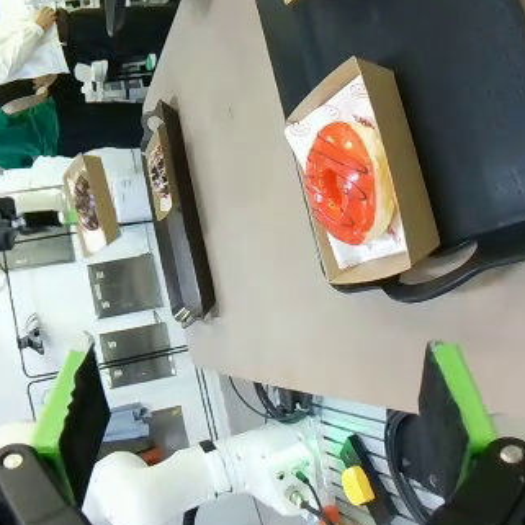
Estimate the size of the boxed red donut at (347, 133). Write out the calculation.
True size ≈ 14.9 cm
Opposite edges: (331, 74), (388, 277)
Size in the image = √((388 − 331)² + (277 − 74)²) = 211 px
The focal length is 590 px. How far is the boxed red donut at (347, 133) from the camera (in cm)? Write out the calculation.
Depth = focal length × true size / size in the image = 590 × 14.9 / 211 = 41.7 cm
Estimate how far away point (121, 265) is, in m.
4.600
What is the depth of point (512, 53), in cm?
29.2
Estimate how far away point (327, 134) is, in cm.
43.6
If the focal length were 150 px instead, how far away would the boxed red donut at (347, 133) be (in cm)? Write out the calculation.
Depth = focal length × true size / size in the image = 150 × 14.9 / 211 = 10.6 cm
